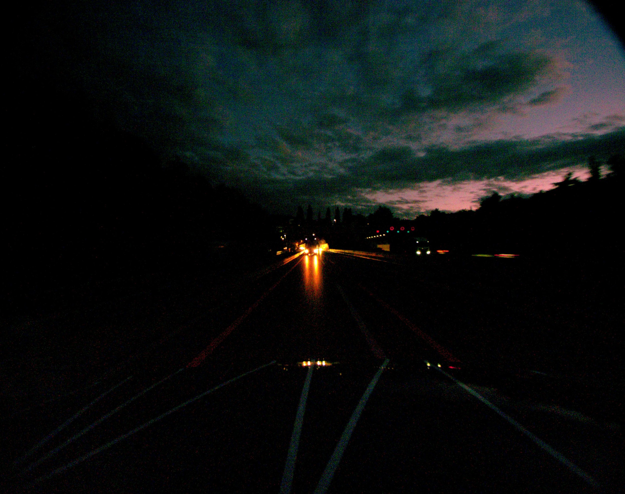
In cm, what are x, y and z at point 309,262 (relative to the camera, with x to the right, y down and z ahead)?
(-43, 139, 2307)

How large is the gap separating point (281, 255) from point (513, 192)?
183ft

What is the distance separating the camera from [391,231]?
76149 mm

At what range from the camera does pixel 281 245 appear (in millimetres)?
53144

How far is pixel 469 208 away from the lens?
67.0 meters

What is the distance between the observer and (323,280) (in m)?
11.0

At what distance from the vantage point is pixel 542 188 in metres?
48.5

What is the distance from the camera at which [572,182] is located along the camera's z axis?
132 feet

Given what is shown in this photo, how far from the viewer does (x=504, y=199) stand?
55627 millimetres

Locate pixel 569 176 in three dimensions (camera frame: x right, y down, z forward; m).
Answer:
(49.31, -13.94, 42.28)

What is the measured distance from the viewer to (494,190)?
2237 inches

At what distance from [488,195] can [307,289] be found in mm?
68530

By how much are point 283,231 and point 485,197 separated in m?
59.4

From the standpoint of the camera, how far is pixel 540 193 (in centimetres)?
4860

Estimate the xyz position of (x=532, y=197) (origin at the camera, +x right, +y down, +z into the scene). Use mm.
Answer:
(50465, -11885, 50741)
